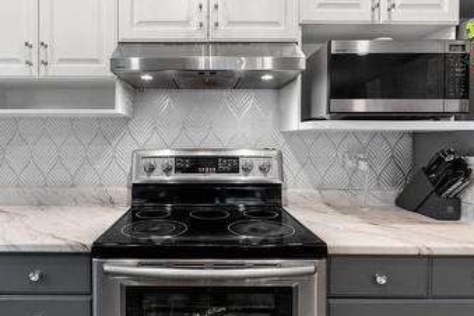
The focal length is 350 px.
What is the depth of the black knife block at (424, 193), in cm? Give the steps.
Endpoints: (406, 183), (458, 220)
Actual size ~ 30.2 cm
Apparent size = sqrt((458 - 406)**2 + (220 - 183)**2) = 64 px
Depth = focal length * actual size / apparent size = 350 * 30.2 / 64 = 165.2 cm
